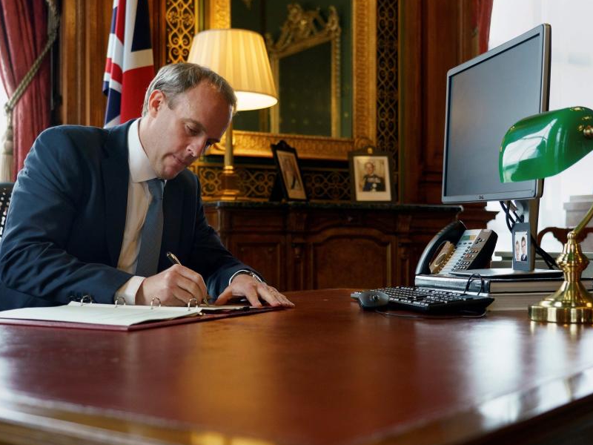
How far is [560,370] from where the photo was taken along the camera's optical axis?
79 centimetres

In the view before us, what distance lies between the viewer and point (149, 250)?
2029 millimetres

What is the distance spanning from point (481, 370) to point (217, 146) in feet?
10.9

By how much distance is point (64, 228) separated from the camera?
5.99 feet

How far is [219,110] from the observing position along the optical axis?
2.10m

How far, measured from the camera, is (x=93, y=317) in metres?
1.23

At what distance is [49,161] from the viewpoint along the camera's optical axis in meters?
1.89

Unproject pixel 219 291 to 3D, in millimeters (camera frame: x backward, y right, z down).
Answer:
(-1986, -213, 192)

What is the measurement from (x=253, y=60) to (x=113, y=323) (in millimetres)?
2498

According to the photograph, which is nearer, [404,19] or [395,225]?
[395,225]

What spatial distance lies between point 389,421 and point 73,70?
352 centimetres

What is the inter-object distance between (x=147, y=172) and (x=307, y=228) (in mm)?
1704

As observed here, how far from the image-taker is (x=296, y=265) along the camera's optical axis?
3.70 m

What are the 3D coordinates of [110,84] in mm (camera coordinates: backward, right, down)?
(-3496, -907, -675)

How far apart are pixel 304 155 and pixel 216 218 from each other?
33.8 inches

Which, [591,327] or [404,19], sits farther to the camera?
[404,19]

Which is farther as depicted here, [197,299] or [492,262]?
[492,262]

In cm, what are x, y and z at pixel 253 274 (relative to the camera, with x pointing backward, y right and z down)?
(-193, -11, 14)

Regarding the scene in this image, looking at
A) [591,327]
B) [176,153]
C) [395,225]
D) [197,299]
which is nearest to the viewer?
[591,327]

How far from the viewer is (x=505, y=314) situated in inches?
56.4

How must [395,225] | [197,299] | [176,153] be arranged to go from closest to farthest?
[197,299] < [176,153] < [395,225]

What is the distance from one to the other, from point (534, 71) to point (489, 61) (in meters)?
0.27

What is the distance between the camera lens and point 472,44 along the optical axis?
4.90 meters
